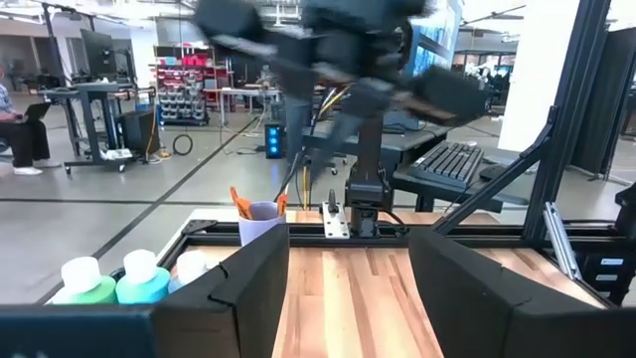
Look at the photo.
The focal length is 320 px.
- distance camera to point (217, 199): 301.6 centimeters
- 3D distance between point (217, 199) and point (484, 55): 392.9 centimeters
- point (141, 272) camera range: 30.8 centimeters
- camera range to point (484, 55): 433.0 centimeters
